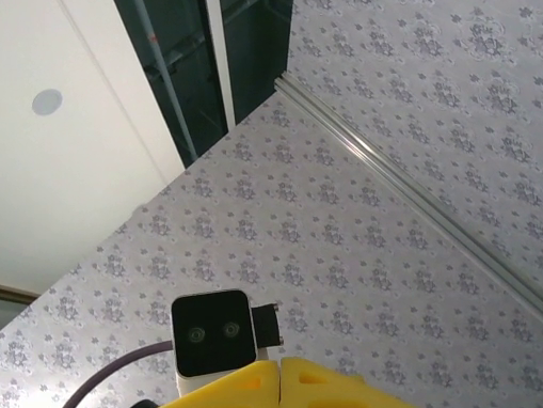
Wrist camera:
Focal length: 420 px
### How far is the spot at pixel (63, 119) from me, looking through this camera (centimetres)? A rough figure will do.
210

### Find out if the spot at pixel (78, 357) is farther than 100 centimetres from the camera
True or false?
false

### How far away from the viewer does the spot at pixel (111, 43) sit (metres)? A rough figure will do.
2.03

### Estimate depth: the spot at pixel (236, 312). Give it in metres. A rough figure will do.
0.22

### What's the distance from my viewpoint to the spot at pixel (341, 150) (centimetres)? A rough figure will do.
91

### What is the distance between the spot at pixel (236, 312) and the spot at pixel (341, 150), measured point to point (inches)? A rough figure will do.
29

